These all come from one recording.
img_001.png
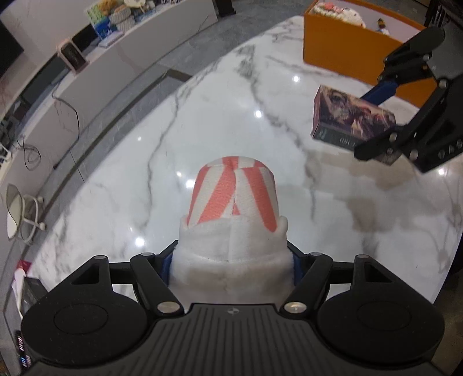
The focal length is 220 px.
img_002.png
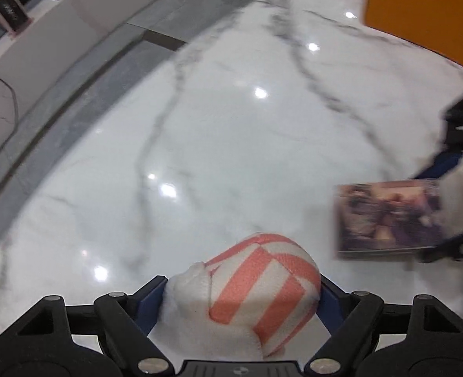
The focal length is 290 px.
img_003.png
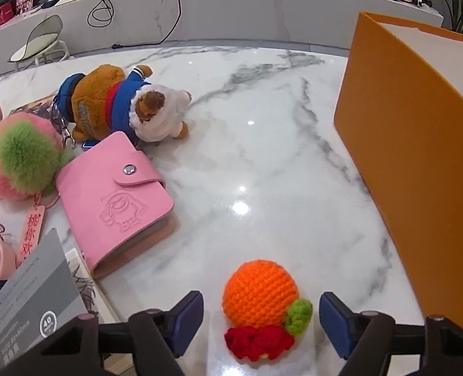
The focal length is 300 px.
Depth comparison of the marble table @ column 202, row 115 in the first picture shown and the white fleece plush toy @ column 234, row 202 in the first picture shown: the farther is the marble table.
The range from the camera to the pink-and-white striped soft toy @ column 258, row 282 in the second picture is 11.1 cm.
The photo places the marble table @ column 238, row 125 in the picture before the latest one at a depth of 29.8 cm.
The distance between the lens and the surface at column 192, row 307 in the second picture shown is 11.3 cm.
